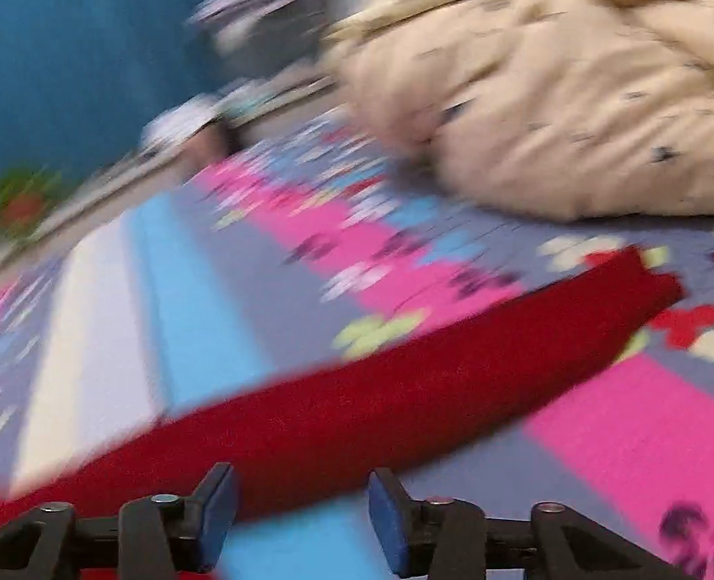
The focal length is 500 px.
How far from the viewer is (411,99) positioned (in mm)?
572

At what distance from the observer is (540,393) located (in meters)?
0.302

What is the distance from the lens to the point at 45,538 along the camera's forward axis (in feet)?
0.216

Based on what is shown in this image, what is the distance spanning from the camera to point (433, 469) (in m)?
0.283

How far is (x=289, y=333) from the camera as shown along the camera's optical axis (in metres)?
0.482

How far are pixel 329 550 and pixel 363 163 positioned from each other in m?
0.761

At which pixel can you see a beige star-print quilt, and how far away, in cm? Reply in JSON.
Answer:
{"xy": [609, 90], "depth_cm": 41.9}

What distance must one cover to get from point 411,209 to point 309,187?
0.987 ft

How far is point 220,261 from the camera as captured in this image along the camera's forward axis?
0.729 metres

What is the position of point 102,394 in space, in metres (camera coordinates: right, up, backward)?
(-0.283, -0.112, -0.499)

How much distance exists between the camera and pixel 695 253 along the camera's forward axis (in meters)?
0.379

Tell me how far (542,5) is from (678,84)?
163 mm

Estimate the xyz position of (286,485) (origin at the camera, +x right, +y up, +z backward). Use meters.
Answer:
(-0.040, -0.113, -0.275)

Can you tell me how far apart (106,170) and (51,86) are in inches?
21.26

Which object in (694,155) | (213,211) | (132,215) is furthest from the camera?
(132,215)

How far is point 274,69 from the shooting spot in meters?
1.927

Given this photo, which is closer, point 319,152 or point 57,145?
point 319,152

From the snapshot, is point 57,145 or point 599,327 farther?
point 57,145
